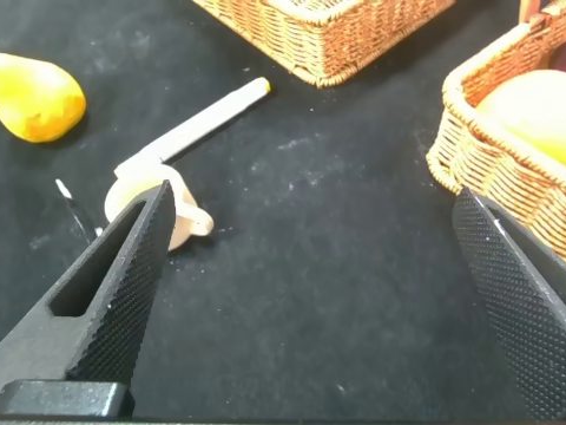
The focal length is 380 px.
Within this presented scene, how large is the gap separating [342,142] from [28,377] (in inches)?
10.68

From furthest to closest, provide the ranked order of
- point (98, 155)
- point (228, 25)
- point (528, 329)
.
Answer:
point (228, 25) > point (98, 155) > point (528, 329)

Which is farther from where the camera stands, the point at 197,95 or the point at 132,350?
the point at 197,95

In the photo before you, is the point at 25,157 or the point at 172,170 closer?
the point at 172,170

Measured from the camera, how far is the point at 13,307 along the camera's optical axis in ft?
0.896

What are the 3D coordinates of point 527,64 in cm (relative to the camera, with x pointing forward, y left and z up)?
(26.3, -17.0, 10.3)

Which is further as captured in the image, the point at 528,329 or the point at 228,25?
the point at 228,25

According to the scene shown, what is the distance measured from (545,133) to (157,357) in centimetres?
25.6

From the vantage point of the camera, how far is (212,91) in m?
0.366

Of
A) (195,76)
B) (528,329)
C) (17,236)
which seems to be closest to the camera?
(528,329)

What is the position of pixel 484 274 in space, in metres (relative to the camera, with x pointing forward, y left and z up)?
(0.105, -0.056, -0.017)

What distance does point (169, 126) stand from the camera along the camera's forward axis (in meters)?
0.349

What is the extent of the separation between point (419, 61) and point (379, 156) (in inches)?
4.48

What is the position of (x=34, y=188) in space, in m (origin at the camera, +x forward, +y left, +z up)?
(0.335, 0.218, 0.021)

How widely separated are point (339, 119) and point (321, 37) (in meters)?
0.066

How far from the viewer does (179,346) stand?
241 mm

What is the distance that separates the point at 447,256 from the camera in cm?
24.3

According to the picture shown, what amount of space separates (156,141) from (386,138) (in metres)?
0.191

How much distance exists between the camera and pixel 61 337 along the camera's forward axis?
0.074m

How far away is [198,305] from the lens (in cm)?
25.4

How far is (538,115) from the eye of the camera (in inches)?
7.86

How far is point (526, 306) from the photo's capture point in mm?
84

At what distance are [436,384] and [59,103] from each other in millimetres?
368
